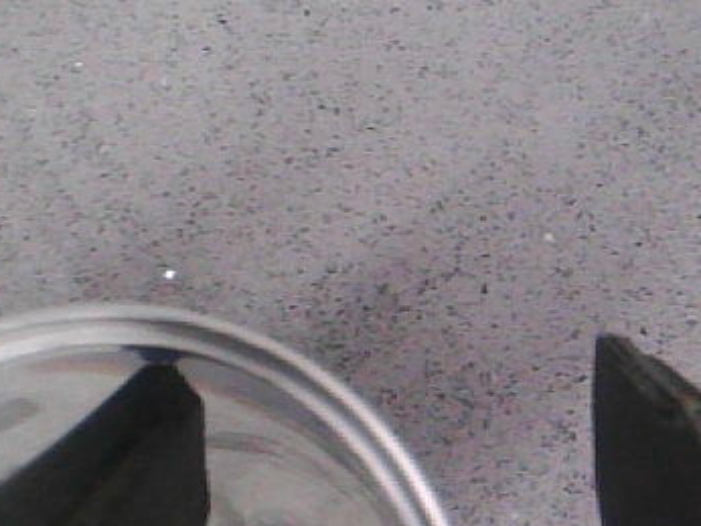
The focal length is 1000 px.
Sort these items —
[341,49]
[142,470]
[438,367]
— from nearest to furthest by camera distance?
[142,470]
[438,367]
[341,49]

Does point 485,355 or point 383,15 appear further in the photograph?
point 383,15

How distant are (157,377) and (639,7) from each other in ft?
0.94

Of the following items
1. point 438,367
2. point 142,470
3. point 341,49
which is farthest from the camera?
point 341,49

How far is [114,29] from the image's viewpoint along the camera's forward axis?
1.075 ft

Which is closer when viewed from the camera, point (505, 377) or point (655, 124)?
point (505, 377)

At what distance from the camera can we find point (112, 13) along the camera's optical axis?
329mm

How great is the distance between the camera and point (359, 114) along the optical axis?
0.33 meters

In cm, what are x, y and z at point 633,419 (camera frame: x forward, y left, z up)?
(10.2, -2.9, -1.6)

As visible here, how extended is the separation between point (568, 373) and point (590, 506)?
0.04 m

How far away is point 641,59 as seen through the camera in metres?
0.34

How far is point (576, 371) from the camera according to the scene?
30.7 centimetres

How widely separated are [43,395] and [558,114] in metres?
0.20

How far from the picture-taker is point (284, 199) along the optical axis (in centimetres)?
31.6

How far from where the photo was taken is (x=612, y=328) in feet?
1.02

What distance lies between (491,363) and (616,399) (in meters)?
0.20

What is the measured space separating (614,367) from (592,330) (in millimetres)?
204

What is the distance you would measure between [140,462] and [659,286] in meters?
0.25

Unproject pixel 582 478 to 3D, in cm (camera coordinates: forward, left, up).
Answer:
(29.8, -6.9, -6.4)

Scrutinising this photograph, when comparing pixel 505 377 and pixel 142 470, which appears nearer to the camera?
pixel 142 470

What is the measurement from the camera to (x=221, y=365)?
0.576 feet

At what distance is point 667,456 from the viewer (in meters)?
0.09

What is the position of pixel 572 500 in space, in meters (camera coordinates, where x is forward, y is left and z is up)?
(0.296, -0.065, -0.070)
